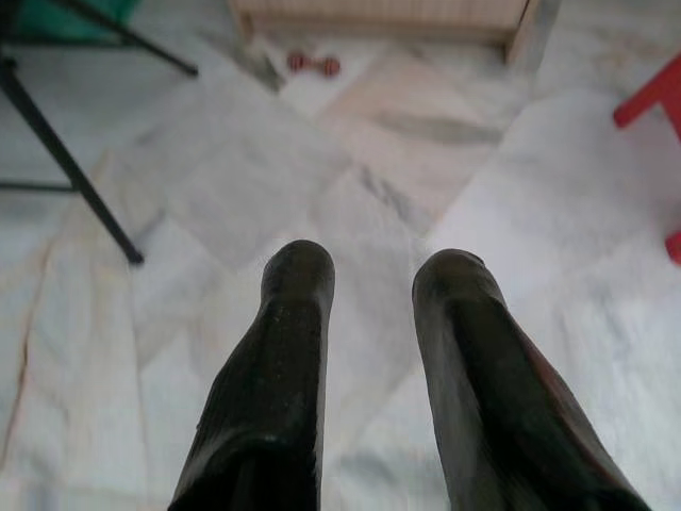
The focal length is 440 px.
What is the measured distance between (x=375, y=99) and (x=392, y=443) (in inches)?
25.55

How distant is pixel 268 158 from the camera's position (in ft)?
2.800

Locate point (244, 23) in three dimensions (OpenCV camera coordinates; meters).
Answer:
(-0.207, -0.485, 0.904)

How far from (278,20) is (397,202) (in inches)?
18.40

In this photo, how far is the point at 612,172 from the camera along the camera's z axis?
83.2 cm

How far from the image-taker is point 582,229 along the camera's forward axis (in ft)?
2.594

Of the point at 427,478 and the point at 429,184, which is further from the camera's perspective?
the point at 429,184

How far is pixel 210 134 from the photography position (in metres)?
0.877

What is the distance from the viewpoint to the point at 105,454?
2.237 ft

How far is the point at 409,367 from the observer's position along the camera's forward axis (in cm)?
69.4

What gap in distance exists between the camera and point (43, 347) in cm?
76.1

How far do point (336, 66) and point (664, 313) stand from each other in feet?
2.484

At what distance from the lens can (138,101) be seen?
916 millimetres

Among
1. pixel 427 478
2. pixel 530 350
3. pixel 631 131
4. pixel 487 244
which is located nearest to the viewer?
pixel 530 350

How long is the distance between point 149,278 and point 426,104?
2.078ft

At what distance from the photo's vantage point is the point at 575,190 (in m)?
0.820

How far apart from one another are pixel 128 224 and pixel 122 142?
0.187m

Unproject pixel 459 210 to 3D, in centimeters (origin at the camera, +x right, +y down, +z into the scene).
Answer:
(21.4, -8.3, 80.2)

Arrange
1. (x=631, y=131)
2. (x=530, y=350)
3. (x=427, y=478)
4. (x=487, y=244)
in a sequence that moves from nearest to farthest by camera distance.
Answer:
1. (x=530, y=350)
2. (x=427, y=478)
3. (x=487, y=244)
4. (x=631, y=131)

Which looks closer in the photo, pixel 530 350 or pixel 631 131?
pixel 530 350

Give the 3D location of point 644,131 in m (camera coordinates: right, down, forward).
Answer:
(0.596, -0.246, 0.854)

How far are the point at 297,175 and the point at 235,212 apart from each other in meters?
0.137

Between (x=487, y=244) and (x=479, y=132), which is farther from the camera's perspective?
(x=479, y=132)
